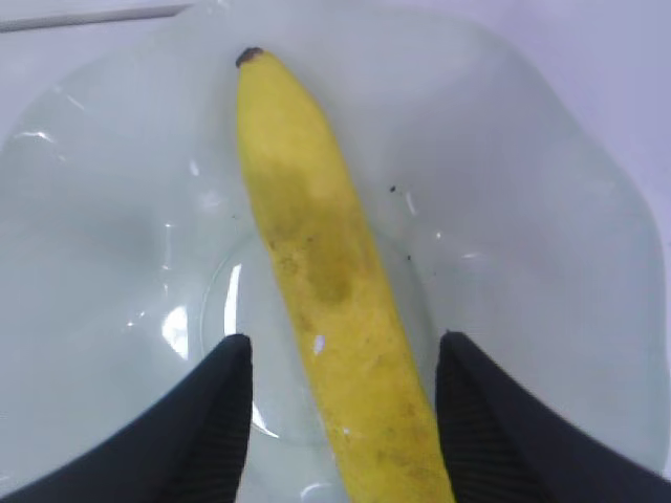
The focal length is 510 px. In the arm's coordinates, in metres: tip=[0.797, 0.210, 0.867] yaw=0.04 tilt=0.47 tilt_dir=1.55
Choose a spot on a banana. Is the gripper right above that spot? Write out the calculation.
Banana: at (375, 411)
Going straight down, the gripper lands at: (340, 348)
Gap right in the image ≈ 0.011 m
Gap up in the image ≈ -0.018 m
Image right, in the arm's axes = (cos(yaw), sin(yaw)) = (cos(0.04), sin(0.04)) = (0.999, 0.040)
Image up, in the arm's axes = (-sin(yaw), cos(yaw)) = (-0.040, 0.999)
Move = gap right × image right + gap up × image up = 0.011 × (0.999, 0.040) + (-0.018) × (-0.040, 0.999) = (0.012, -0.018) m
Goal = tip + move = (0.797, 0.210) + (0.012, -0.018) = (0.809, 0.192) m
Distance to move = √(0.012² + (-0.018)²) = 0.022 m
Lined up (within 0.02 m)? 0.022 ≥ 0.02, so no
